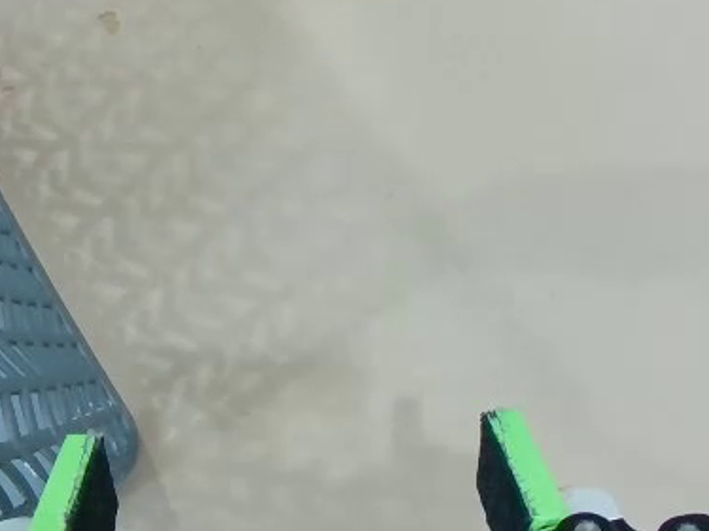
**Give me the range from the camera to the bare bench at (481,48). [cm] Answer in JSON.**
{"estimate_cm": 25.8}

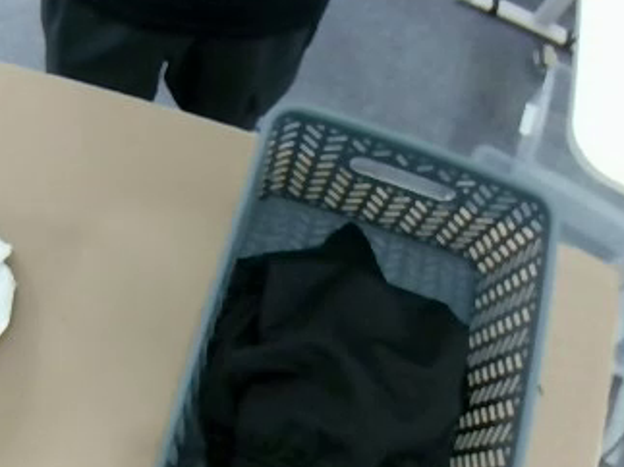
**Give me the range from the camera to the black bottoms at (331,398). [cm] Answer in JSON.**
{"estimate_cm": 39.6}

